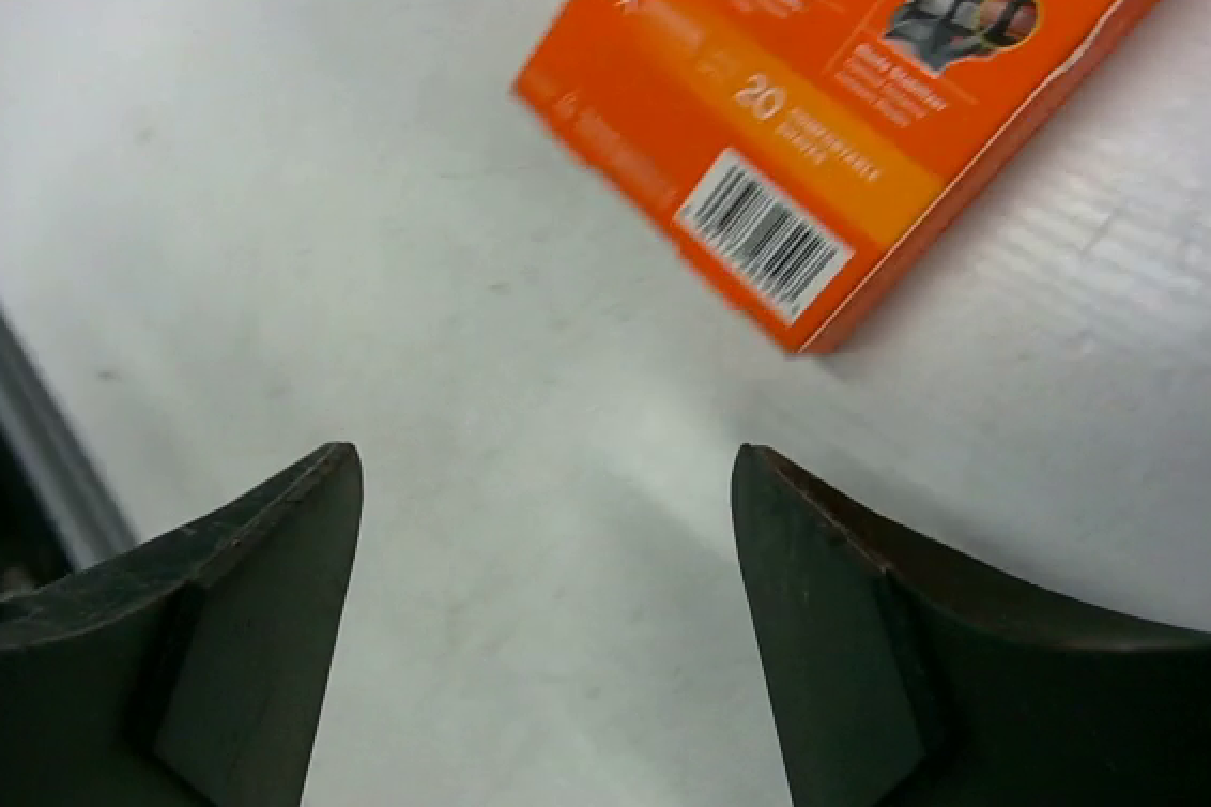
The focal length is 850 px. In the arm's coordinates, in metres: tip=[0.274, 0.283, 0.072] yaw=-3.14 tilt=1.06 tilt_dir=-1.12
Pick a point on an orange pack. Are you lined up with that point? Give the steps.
Orange pack: pixel (820, 28)
Spot straight below the gripper: (702, 429)
Error right in the picture ≈ 0.038 m
Error up in the picture ≈ 0.080 m
Picture right, in the arm's axes = (cos(yaw), sin(yaw)) = (cos(-3.14), sin(-3.14)) = (-1.000, -0.002)
Picture up, in the arm's axes = (-sin(yaw), cos(yaw)) = (0.002, -1.000)
Move = error right × picture right + error up × picture up = 0.038 × (-1.000, -0.002) + 0.080 × (0.002, -1.000) = (-0.038, -0.080) m
Goal = tip + move = (0.274, 0.283) + (-0.038, -0.080) = (0.236, 0.203) m
Distance to move = √((-0.038)² + (-0.080)²) = 0.089 m
Lined up (within 0.02 m)? 0.089 ≥ 0.02, so no
